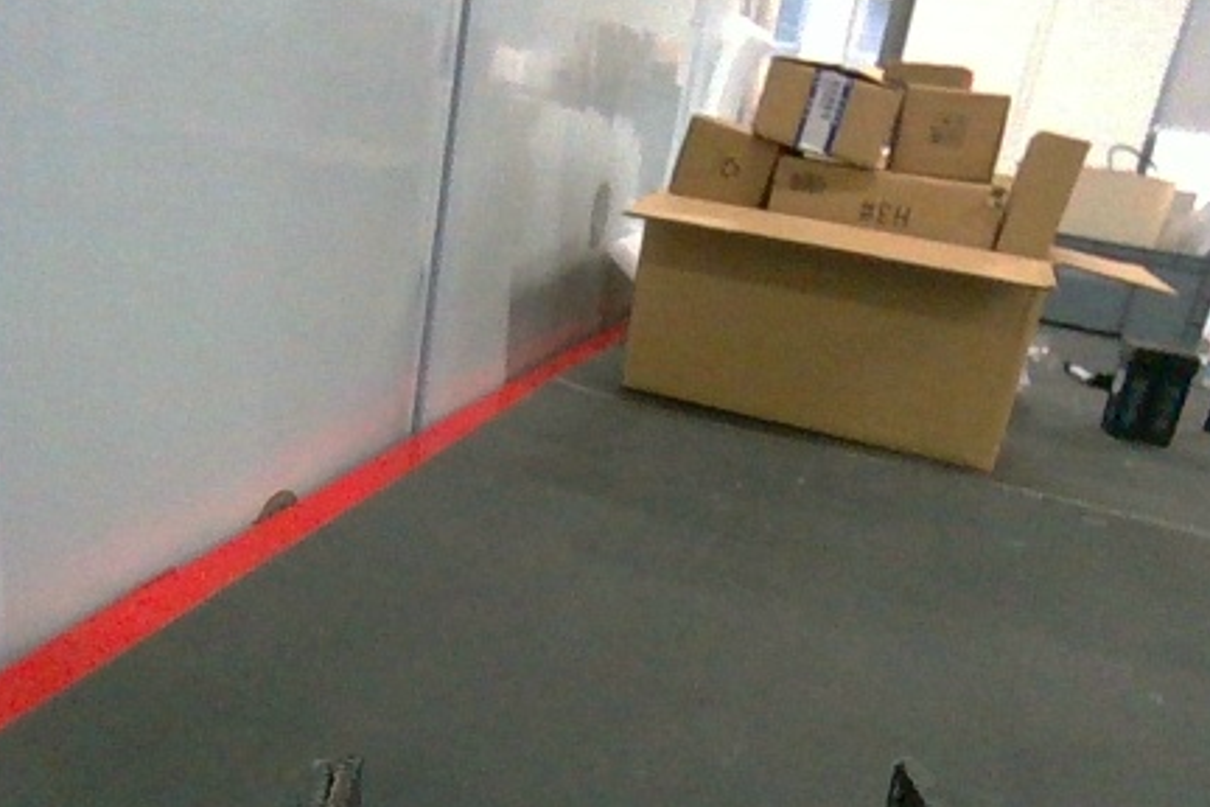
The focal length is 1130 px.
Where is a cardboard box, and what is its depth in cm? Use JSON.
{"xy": [942, 211], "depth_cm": 128.5}
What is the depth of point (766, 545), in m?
0.995
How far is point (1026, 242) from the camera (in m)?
1.263
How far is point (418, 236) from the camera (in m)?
1.083
